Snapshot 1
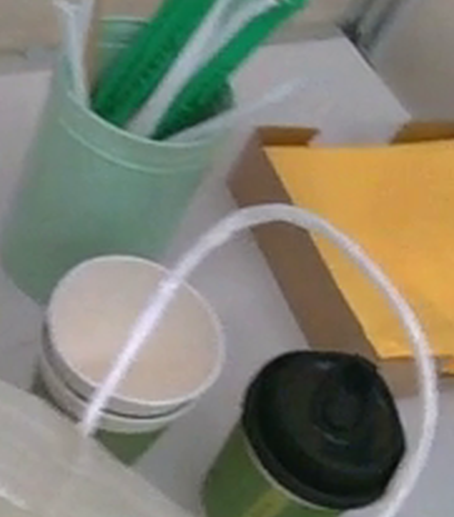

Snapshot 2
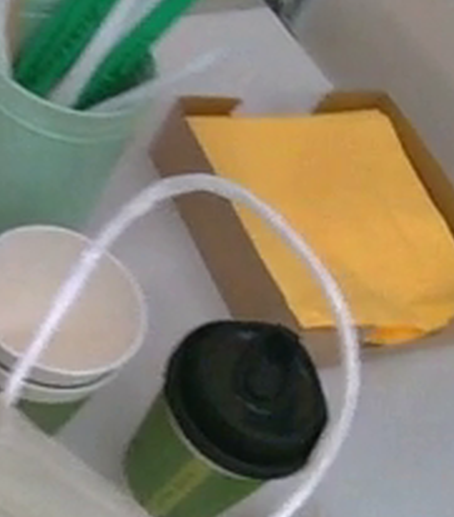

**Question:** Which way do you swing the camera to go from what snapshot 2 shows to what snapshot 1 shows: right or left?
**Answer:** Left

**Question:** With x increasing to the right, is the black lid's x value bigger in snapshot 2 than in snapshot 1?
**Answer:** No

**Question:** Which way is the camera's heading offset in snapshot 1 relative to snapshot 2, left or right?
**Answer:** Left

